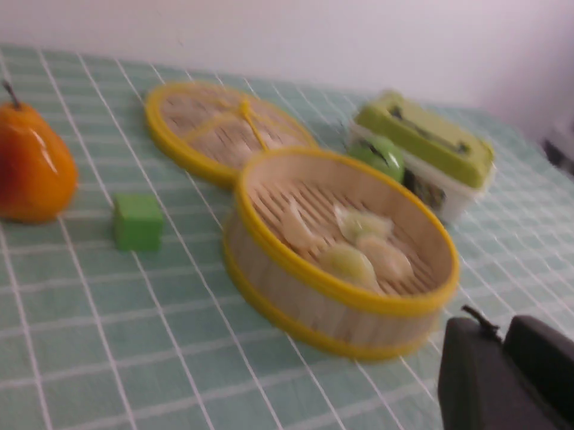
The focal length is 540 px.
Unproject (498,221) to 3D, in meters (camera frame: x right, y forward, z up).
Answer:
(0.299, 0.768, -0.009)

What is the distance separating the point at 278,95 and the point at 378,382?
1.748 ft

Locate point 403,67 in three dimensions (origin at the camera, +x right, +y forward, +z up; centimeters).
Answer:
(21.7, 101.1, 27.4)

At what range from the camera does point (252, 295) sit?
1.498ft

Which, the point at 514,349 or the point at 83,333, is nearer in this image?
the point at 514,349

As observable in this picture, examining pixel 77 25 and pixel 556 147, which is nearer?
pixel 77 25

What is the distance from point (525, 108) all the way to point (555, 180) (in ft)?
1.167

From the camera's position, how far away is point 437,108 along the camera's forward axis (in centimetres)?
109.6

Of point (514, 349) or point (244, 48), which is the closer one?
point (514, 349)

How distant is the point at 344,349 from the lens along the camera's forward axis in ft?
1.478

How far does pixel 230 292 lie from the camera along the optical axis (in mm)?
467

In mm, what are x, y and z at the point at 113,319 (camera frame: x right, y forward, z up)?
(-129, 401, -78)

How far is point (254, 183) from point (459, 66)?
685 millimetres

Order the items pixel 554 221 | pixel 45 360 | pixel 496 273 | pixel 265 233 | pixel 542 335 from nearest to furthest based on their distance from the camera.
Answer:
pixel 542 335, pixel 45 360, pixel 265 233, pixel 496 273, pixel 554 221

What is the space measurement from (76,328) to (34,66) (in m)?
0.401

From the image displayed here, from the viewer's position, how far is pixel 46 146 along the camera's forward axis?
1.405ft

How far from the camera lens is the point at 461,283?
1.994 ft

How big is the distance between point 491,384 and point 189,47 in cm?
78.2

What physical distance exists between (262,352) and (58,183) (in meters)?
0.214

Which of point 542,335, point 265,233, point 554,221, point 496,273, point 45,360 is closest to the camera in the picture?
point 542,335

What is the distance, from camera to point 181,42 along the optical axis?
786 millimetres

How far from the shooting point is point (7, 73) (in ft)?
2.019

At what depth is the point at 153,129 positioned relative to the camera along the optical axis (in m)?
0.606
